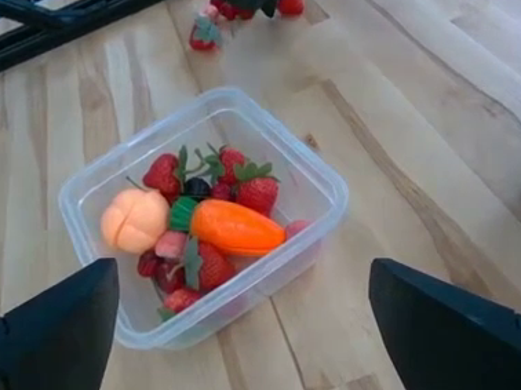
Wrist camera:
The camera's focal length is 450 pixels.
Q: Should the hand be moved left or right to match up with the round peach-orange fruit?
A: left
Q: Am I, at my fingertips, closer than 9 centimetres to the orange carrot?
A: no
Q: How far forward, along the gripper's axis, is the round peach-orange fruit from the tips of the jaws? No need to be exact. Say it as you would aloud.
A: twenty-two centimetres
